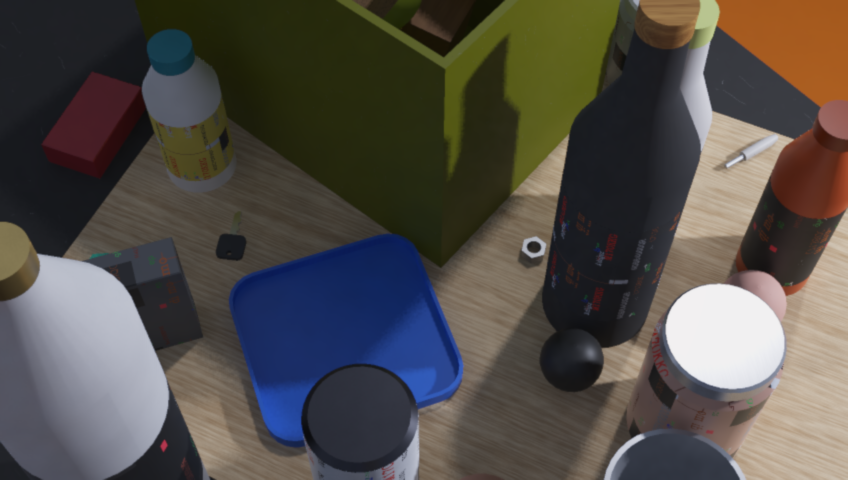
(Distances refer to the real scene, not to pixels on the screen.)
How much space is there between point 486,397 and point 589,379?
0.237 ft

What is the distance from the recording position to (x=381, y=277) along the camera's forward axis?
83.9 cm

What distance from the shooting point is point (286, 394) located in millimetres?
791

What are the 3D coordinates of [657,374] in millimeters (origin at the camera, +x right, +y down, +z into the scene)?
(137, 79, 686)

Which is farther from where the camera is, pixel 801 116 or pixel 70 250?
pixel 801 116

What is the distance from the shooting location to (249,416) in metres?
0.786

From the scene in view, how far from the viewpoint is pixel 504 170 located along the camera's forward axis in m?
0.838

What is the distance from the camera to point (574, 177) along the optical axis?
0.677 meters

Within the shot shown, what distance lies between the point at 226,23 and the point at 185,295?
0.191 m

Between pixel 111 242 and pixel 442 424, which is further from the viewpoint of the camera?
pixel 111 242

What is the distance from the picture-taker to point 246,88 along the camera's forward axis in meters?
0.859

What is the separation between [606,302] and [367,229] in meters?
0.199

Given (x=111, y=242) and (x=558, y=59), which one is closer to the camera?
(x=558, y=59)

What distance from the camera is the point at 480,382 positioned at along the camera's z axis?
2.620 ft

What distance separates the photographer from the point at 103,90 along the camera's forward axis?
907 millimetres

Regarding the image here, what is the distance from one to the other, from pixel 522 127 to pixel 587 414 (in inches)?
7.98

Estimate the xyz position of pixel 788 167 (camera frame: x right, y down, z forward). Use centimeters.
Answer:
(23.0, -4.6, 73.8)
